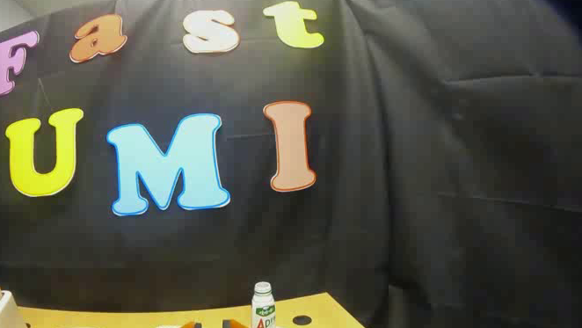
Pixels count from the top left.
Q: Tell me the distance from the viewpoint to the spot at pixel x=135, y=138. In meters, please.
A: 0.792 m
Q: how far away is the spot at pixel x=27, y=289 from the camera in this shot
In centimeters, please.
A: 59.9 cm
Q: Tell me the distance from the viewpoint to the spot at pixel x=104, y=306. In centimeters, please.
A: 68.4 cm
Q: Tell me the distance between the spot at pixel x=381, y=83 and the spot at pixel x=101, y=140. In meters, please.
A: 0.970 m
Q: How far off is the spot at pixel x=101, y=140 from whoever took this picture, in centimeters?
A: 76.3 cm
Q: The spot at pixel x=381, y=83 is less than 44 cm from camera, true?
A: no
